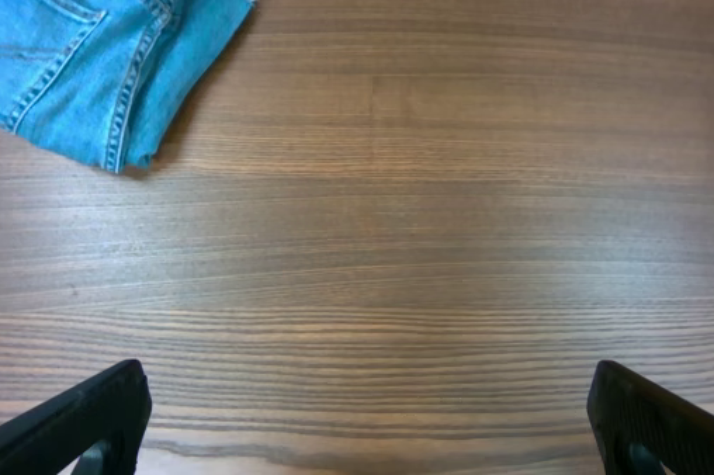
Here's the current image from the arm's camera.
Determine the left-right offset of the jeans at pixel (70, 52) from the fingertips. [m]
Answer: The sideways correction needed to align the end effector with the jeans at pixel (70, 52) is 0.228m to the left.
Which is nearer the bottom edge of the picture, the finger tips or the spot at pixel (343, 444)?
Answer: The spot at pixel (343, 444) is nearer the bottom of the picture than the finger tips.
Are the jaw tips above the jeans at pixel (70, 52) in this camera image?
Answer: No.
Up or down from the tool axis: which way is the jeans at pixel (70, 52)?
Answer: In the gripper's own frame, the vertical direction toward the jeans at pixel (70, 52) is up.
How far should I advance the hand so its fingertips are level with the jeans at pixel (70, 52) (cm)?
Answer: Depth-wise, along the approach, the jeans at pixel (70, 52) lies in front of the fingers by 29.0cm.
